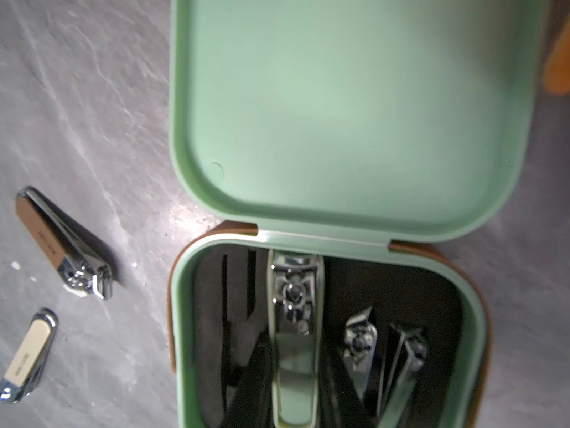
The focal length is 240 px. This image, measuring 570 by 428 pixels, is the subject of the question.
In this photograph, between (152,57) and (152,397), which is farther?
(152,397)

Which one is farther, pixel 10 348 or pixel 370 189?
pixel 10 348

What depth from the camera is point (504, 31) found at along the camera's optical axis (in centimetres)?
7.3

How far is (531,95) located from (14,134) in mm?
201

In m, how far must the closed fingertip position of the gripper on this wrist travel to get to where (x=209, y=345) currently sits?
0.03

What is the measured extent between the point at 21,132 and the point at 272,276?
0.13m

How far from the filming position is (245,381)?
2.87 inches

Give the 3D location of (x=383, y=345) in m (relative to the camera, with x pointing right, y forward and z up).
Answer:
(0.039, 0.095, -0.048)

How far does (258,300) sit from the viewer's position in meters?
0.10

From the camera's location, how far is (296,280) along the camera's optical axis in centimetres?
8.3

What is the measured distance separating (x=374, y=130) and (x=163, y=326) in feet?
0.40

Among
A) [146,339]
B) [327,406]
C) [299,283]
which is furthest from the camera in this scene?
[146,339]

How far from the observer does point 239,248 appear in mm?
90

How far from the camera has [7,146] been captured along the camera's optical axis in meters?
0.11

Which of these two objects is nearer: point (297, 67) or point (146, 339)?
point (297, 67)

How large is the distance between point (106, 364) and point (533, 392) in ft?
0.65

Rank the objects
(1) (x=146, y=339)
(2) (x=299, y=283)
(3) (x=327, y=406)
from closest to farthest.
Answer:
(3) (x=327, y=406), (2) (x=299, y=283), (1) (x=146, y=339)

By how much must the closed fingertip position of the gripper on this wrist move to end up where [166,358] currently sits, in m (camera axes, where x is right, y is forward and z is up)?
(-0.059, 0.025, -0.018)

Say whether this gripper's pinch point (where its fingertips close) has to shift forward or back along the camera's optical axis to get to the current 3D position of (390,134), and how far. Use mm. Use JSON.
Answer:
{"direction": "back", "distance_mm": 18}

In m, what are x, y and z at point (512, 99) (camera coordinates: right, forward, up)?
(0.072, 0.076, 0.034)

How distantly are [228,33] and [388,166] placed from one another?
2.65 inches

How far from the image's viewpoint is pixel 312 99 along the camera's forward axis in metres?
0.08

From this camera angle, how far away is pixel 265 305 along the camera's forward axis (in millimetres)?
96

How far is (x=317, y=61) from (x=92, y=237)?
12.0 cm

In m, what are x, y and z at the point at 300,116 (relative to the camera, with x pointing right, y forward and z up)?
(0.005, 0.079, 0.030)

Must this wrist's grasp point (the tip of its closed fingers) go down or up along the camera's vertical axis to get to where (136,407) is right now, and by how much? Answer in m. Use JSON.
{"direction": "down", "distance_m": 0.048}

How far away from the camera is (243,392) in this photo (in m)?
0.07
